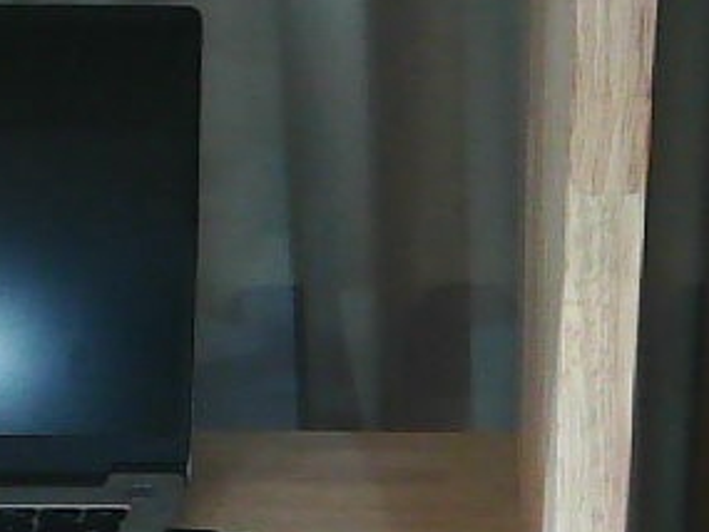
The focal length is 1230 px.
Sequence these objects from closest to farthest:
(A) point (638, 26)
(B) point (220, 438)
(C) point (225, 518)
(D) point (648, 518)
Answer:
(A) point (638, 26), (C) point (225, 518), (B) point (220, 438), (D) point (648, 518)

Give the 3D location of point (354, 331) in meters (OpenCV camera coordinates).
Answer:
(0.001, 0.037, 0.696)

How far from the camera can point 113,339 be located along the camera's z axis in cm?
55.2

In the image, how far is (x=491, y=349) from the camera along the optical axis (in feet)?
2.29

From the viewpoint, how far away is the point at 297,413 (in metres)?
0.70

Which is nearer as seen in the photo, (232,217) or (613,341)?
(613,341)

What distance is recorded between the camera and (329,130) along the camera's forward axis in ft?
2.24

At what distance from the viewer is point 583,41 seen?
25.8 cm

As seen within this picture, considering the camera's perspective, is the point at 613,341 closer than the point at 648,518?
Yes

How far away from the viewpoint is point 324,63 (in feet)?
2.22

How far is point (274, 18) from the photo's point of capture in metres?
0.67

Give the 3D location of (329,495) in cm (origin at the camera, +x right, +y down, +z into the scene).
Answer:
(-1.1, 10.7, 56.7)

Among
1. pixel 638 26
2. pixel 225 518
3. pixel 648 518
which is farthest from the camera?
pixel 648 518

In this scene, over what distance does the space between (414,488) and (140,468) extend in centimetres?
12.4

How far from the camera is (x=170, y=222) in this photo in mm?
561

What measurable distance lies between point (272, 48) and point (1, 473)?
263 mm

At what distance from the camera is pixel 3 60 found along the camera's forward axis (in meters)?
0.57

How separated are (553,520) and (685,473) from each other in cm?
47.6

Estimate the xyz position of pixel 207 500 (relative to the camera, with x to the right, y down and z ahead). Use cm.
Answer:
(-6.6, 10.7, 56.3)

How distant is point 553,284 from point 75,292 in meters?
0.30

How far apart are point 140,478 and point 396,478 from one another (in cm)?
11.8

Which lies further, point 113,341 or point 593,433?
point 113,341

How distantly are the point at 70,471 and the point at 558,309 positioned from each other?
0.33 meters
